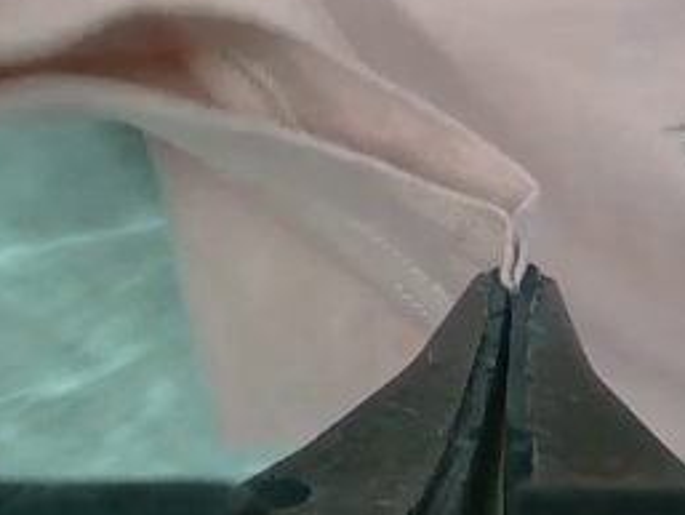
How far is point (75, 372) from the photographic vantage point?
0.934 feet

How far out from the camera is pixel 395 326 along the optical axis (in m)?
0.262

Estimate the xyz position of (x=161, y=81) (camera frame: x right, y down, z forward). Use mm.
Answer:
(-41, -41, 252)

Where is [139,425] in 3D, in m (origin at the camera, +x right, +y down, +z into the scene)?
(-0.050, 0.042, 0.287)

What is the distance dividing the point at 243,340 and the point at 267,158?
6.3 centimetres

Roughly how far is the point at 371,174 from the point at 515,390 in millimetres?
107

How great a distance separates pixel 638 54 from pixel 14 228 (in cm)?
16.0

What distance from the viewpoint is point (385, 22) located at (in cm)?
25.6

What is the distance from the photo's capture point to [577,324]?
271 mm

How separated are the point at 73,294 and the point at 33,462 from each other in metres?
0.046

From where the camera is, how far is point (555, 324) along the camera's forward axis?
0.120 m

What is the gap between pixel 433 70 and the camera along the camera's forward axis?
25.7cm

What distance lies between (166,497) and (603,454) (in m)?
0.054

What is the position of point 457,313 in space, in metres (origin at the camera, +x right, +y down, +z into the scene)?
(0.014, 0.007, 0.127)

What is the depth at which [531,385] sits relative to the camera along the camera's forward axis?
10.0cm

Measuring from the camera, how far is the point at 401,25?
256 mm

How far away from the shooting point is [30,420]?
0.948 ft

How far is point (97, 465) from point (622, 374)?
137 mm
